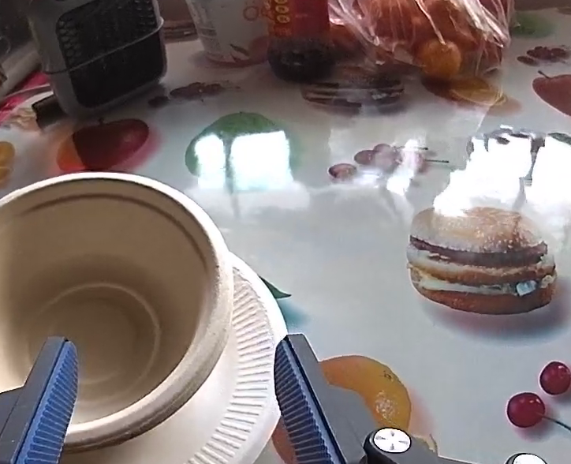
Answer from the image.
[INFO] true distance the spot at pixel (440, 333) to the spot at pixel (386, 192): 11.0 cm
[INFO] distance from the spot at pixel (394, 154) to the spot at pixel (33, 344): 26.9 cm
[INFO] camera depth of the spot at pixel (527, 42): 48.3 cm
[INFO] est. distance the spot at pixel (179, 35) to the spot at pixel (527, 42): 42.5 cm
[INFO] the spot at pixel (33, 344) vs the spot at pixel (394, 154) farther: the spot at pixel (394, 154)
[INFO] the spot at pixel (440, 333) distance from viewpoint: 23.8 cm
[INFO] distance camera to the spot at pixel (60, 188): 21.1 cm
